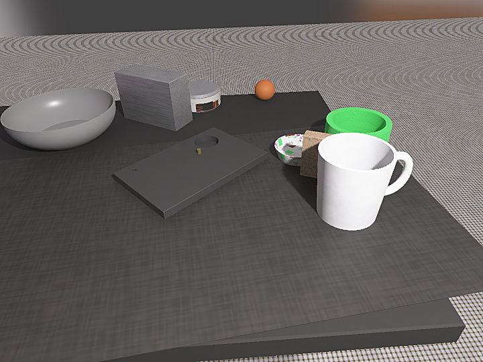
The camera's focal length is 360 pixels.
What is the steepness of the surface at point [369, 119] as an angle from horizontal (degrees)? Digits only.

90

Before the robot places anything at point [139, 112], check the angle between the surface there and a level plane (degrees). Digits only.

90

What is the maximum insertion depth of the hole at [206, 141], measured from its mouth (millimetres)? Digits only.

10

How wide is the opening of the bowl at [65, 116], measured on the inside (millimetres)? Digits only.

168

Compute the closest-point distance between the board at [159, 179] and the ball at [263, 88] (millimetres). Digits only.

145

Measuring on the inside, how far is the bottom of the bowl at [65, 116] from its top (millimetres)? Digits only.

49

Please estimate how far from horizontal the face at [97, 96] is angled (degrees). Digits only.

77

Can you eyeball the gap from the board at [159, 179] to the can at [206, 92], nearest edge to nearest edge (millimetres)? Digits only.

81

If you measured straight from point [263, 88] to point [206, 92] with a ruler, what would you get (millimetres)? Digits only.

109

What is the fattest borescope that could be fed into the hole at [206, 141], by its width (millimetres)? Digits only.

38

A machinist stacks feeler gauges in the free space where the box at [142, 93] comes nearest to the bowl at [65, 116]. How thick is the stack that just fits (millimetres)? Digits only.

15

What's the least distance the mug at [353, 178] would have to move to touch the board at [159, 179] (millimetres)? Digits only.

111

